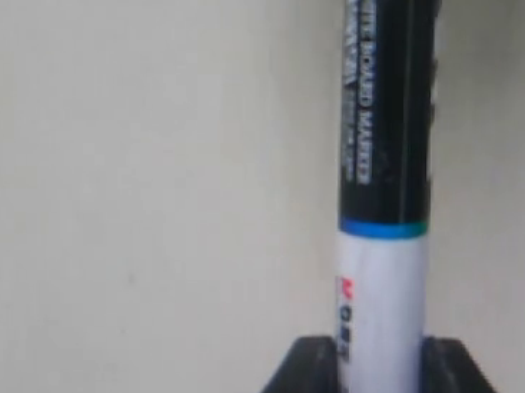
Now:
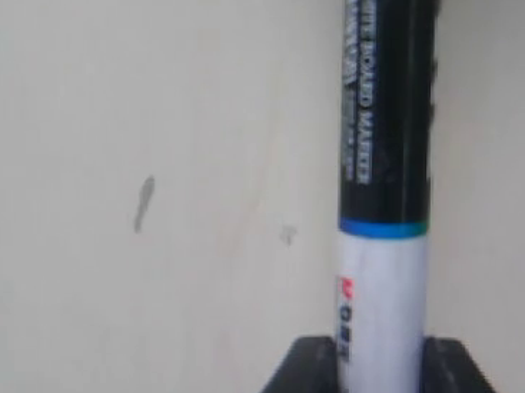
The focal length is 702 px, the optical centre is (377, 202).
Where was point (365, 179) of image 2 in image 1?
moved
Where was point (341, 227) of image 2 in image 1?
moved
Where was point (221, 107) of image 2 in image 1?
out of view
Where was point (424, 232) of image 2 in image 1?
moved
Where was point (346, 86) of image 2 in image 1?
moved
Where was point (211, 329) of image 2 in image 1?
out of view
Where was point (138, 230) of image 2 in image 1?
out of view
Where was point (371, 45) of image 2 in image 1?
moved
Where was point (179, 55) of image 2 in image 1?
out of view
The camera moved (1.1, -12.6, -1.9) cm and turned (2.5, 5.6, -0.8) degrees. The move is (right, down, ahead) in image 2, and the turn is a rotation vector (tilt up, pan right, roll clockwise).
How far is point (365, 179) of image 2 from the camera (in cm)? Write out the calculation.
In image 1: it moved, so can't triangulate
Depth by eye ≈ 10.5 cm
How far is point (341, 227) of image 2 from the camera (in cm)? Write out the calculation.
In image 1: it moved, so can't triangulate
Depth by eye ≈ 11.0 cm
